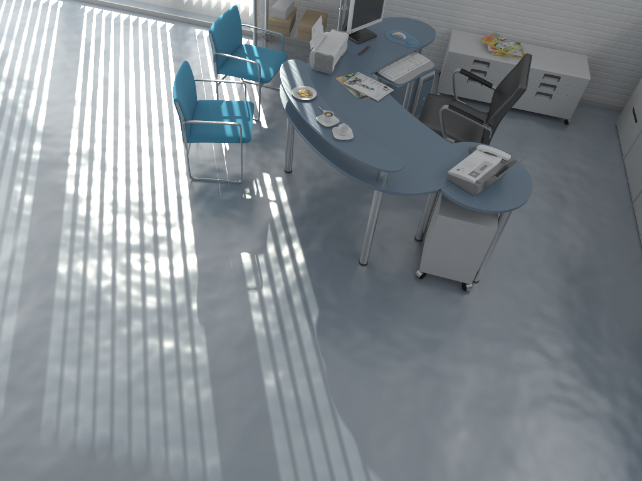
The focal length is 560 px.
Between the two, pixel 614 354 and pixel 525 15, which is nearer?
pixel 614 354

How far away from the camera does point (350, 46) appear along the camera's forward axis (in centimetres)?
424

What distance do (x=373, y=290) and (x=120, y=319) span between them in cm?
159

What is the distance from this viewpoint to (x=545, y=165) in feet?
15.4

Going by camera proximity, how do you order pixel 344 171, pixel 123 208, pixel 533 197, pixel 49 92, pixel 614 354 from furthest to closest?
1. pixel 49 92
2. pixel 533 197
3. pixel 123 208
4. pixel 614 354
5. pixel 344 171

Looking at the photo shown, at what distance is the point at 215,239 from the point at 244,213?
321 mm

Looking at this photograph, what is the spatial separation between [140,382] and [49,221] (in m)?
1.46

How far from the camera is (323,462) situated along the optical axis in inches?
113

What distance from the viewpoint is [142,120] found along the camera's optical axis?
4.63 m

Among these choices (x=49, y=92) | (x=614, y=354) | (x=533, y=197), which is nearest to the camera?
(x=614, y=354)

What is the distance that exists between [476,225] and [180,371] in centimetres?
190

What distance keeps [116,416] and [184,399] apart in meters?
0.35

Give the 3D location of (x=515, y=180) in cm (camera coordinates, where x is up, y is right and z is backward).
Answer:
(36, 117, -333)

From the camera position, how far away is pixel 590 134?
506cm

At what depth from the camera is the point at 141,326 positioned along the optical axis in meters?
3.31

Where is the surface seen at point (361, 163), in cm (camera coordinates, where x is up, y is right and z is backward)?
(43, 23, -312)

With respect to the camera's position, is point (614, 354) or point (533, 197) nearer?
point (614, 354)

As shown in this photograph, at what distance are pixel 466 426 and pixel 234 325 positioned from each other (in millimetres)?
1450

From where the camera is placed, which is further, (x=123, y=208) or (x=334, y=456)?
(x=123, y=208)

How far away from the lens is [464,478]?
2873 mm

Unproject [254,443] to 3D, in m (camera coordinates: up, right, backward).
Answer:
(-1.06, -0.35, -2.90)

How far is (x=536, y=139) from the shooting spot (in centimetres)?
493

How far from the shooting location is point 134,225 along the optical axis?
3843 mm
